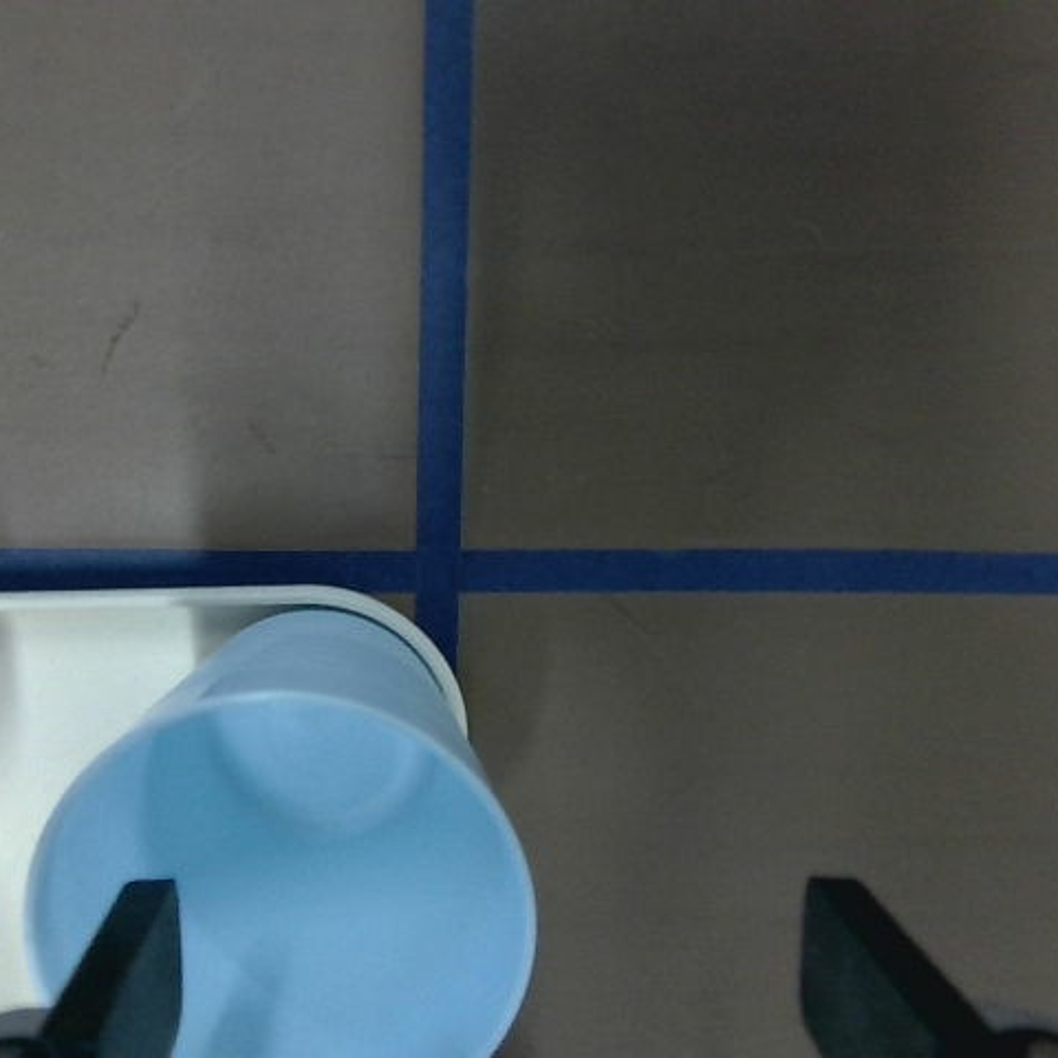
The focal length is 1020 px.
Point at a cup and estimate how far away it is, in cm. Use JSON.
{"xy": [307, 787], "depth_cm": 23.9}
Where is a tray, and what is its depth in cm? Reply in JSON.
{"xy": [27, 682], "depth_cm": 23.2}
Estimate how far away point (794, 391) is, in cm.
22.5
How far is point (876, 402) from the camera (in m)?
0.226
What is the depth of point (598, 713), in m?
0.239
